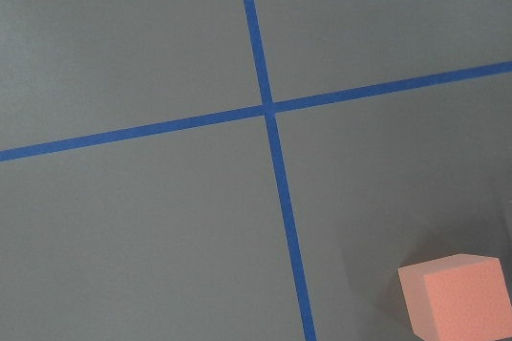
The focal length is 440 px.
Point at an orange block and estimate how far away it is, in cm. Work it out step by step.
Position in the image: (458, 302)
Edge pixels: (408, 313), (506, 290)
Apparent span = √((506 − 408)² + (313 − 290)²) = 101 px
Physical span ≈ 8.1 cm
Distance = focal length × physical span ÷ apparent span = 440 × 8.1 ÷ 101 = 35.3 cm
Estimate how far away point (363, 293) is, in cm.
40.3
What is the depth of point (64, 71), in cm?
42.2
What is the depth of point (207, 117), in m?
0.417
